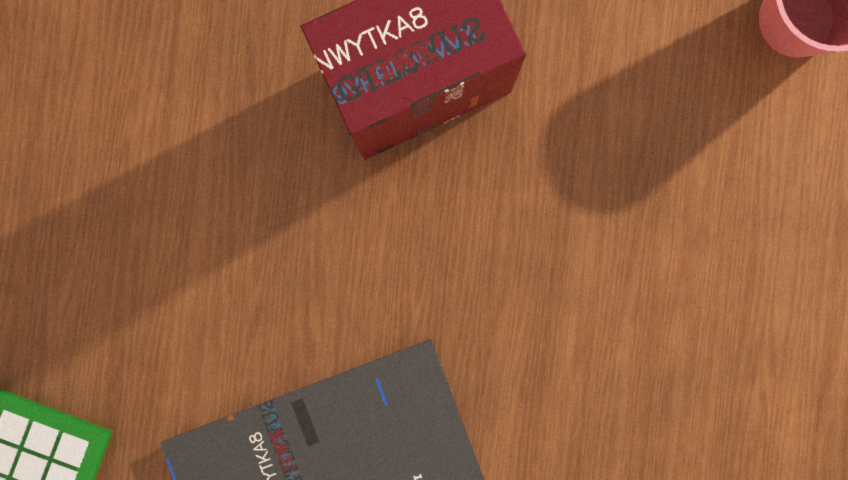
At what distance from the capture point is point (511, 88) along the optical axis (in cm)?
103.8

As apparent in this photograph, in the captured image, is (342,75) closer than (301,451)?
Yes

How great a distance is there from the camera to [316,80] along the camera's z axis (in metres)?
1.068

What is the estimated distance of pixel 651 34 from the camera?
106.7 cm

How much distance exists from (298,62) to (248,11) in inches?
1.71

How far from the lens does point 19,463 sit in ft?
3.432

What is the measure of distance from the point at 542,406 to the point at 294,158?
0.694 feet

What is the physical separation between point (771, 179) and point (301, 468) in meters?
0.331

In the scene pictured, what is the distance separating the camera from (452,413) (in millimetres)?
1049

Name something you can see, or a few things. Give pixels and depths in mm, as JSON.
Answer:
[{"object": "box", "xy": [413, 64], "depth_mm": 888}]

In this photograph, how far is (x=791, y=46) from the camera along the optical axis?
1009 mm

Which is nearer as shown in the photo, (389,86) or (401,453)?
(389,86)

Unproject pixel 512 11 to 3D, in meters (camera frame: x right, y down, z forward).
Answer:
(0.054, -0.138, 1.068)

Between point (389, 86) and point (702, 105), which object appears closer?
point (389, 86)

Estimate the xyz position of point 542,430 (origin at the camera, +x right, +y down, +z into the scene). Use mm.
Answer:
(71, 115, 1062)

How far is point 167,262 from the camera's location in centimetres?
106.6

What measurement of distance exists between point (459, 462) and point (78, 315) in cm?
24.6

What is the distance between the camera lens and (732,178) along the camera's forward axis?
106.5 centimetres
